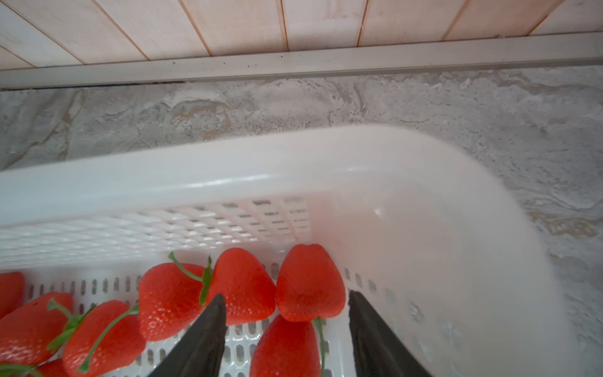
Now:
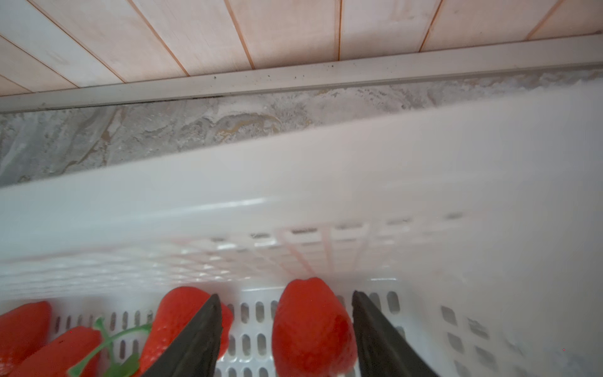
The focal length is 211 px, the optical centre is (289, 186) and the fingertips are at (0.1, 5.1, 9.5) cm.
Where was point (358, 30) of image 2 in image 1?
[301, 25]
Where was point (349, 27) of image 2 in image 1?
[292, 22]
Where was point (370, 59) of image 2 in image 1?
[314, 52]
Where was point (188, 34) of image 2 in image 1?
[143, 21]
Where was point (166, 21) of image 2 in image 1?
[120, 8]
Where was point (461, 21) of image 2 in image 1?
[386, 21]
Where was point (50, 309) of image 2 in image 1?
[23, 279]
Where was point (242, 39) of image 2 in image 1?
[195, 27]
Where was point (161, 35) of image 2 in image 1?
[116, 20]
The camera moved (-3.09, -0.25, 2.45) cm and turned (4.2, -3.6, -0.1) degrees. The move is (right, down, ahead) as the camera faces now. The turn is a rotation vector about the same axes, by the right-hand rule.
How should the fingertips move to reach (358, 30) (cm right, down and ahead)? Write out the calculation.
In image 1: (301, 25)
Lens distortion: small
Without the rotation = (301, 25) rotated by (-4.2, 3.6, 0.1) degrees = (314, 47)
Shift in x = 314 - 358 = -44 px
Pixels from centre = 314 - 289 = 25 px
Depth = (focal length * move right - pixels from centre * move ahead) / shift = (211 * (-3.09) - 25 * 2.45) / (-44) = (-651.99 - 61.25) / (-44) = -713.24 / (-44) = 16.2 cm
Right of the camera ≈ 5.4 cm
Down from the camera ≈ -11.2 cm
Offset = (right, down, depth) - fingertips = (5.4, -11.2, 16.2) - (0.1, 5.1, 9.5) = (5.3, -16.3, 6.7) cm
Would closing now pinch that exact spot? no
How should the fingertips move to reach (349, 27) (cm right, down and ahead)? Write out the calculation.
In image 1: (292, 22)
Lens distortion: small
Without the rotation = (292, 22) rotated by (-4.2, 3.6, 0.1) degrees = (305, 45)
Shift in x = 305 - 349 = -44 px
Pixels from centre = 305 - 289 = 16 px
Depth = (focal length * move right - pixels from centre * move ahead) / shift = (211 * (-3.09) - 16 * 2.45) / (-44) = (-651.99 - 39.2) / (-44) = -691.19 / (-44) = 15.7 cm
Right of the camera ≈ 4.5 cm
Down from the camera ≈ -11.0 cm
Offset = (right, down, depth) - fingertips = (4.5, -11.0, 15.7) - (0.1, 5.1, 9.5) = (4.4, -16.1, 6.2) cm
Would closing now pinch that exact spot? no
